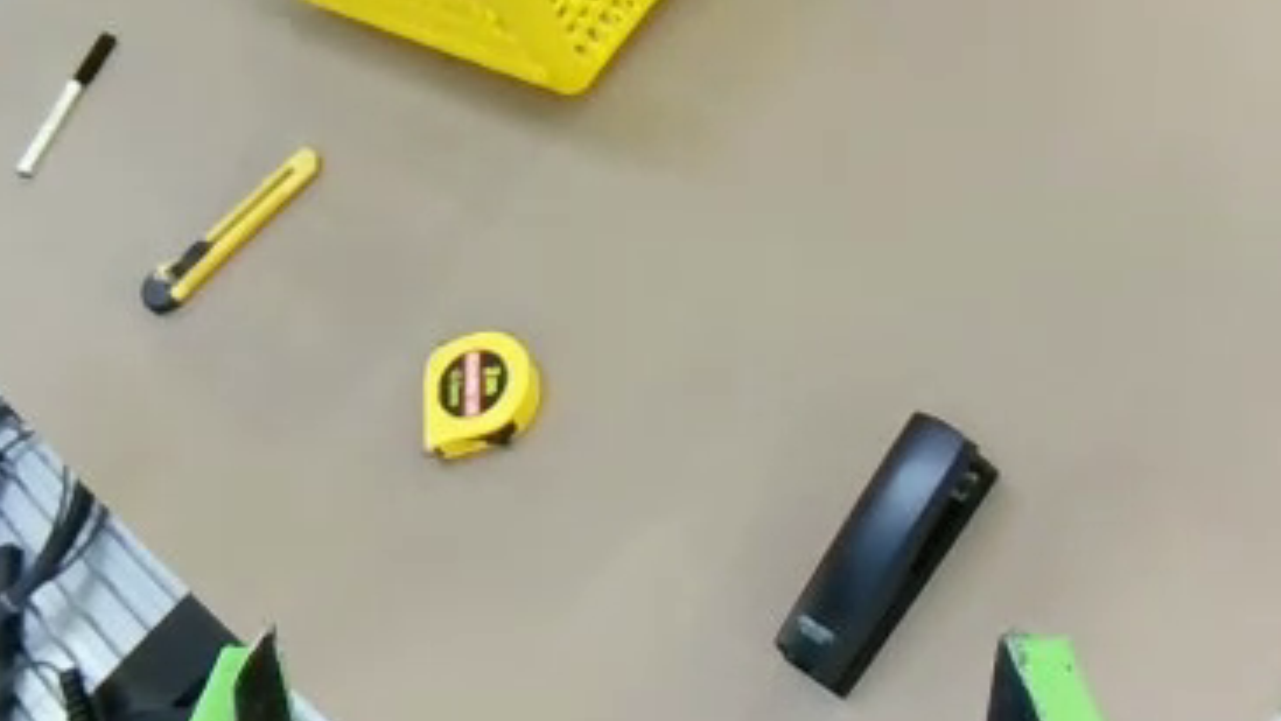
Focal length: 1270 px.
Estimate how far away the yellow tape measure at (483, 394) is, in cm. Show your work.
Real size ≈ 6.2 cm
Endpoints: (483, 334), (483, 453)
Size in pixels = 453 - 334 = 119 px
Depth = focal length · real size / size in pixels = 1270 · 6.2 / 119 = 66.2 cm
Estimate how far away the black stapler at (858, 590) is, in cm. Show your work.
Real size ≈ 11.5 cm
Endpoints: (803, 675), (962, 436)
Size in pixels = √((962 - 803)² + (675 - 436)²) = 287 px
Depth = focal length · real size / size in pixels = 1270 · 11.5 / 287 = 50.9 cm
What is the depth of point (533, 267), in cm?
68.5
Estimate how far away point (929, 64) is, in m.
0.659
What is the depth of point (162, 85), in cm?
90.4
